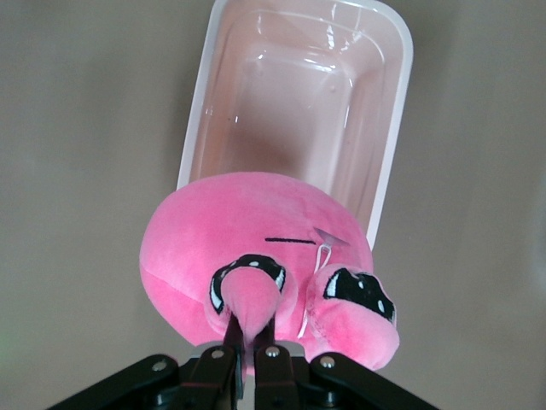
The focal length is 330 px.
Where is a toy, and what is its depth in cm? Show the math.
Location: (256, 247)
Edges: (141, 282), (373, 267)
Apparent size = √((373 - 141)² + (282 - 267)²) = 232 px
Physical size ≈ 15.4 cm
Depth = focal length · physical size / apparent size = 330 · 15.4 / 232 = 21.9 cm
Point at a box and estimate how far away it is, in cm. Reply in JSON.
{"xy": [294, 102], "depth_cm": 50.9}
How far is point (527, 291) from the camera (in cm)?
55.6
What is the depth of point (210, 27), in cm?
36.8
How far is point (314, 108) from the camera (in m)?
0.51
